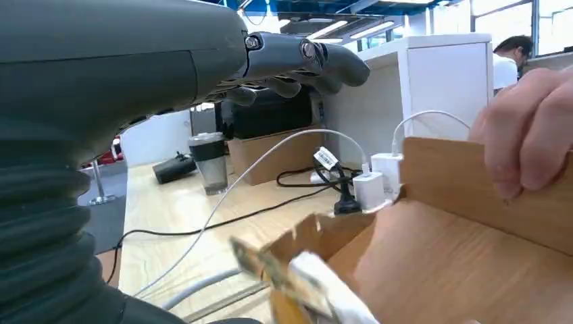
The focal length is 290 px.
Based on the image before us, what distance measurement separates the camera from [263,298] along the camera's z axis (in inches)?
11.16

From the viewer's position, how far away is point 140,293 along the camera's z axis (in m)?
0.327

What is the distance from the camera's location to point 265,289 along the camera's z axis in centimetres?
29.8

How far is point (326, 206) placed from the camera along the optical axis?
517 mm

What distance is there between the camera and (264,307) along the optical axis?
271 mm
